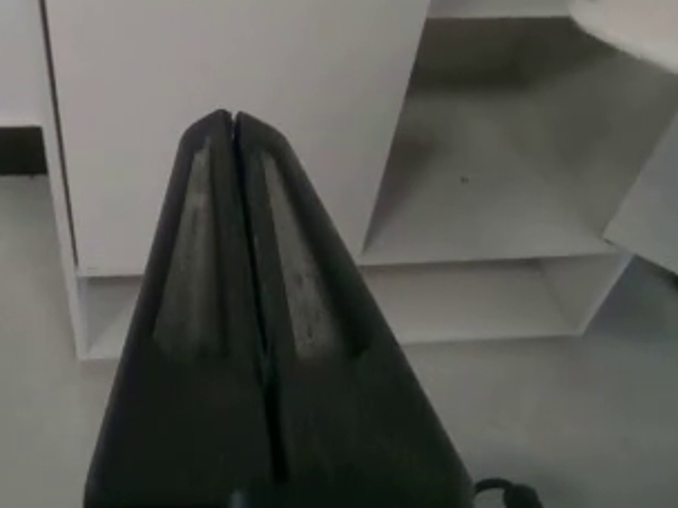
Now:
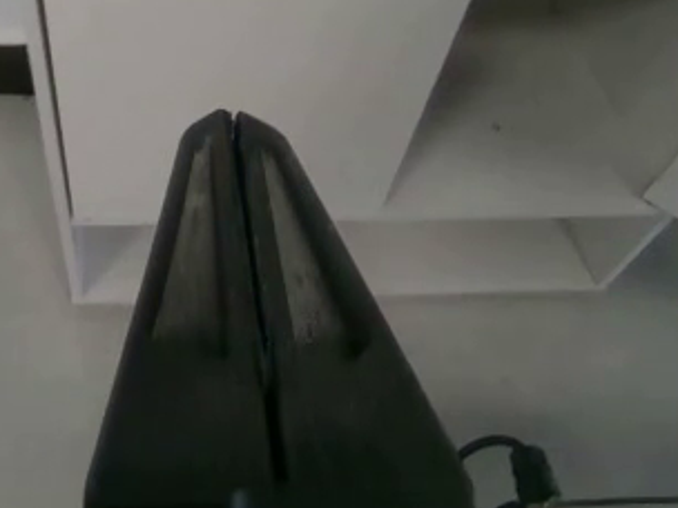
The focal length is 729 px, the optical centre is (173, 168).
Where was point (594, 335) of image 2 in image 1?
[576, 376]
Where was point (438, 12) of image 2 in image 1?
[391, 68]
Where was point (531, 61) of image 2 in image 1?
[492, 123]
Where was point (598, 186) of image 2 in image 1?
[561, 229]
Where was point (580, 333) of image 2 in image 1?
[563, 375]
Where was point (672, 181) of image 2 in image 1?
[626, 218]
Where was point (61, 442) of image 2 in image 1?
[68, 492]
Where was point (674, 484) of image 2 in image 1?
out of view
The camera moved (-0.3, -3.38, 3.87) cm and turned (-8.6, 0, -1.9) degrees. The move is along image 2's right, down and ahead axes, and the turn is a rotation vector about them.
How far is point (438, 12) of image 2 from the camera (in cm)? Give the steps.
Match in image 1: (391, 68)
Lens distortion: small
Corrected for the turn = (391, 68) rotated by (8.6, 0, 1.9) degrees = (403, -39)
Shift in y = -39 − 12 = -51 px
Pixels from centre = -39 − 168 = -207 px
Depth = (focal length × move down − pixels from centre × move ahead) ÷ shift = (729 × (-3.38) − (-207) × 3.87) ÷ (-51) = (-2464.02 − (-801.09)) ÷ (-51) = -1662.93 ÷ (-51) = 32.6 cm
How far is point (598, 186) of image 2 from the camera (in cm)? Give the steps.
Match in image 1: (561, 229)
Lens distortion: small
Corrected for the turn = (561, 229) rotated by (8.6, 0, 1.9) degrees = (560, 132)
Shift in y = 132 − 186 = -54 px
Pixels from centre = 132 − 168 = -36 px
Depth = (focal length × move down − pixels from centre × move ahead) ÷ shift = (729 × (-3.38) − (-36) × 3.87) ÷ (-54) = (-2464.02 − (-139.32)) ÷ (-54) = -2324.7 ÷ (-54) = 43.0 cm
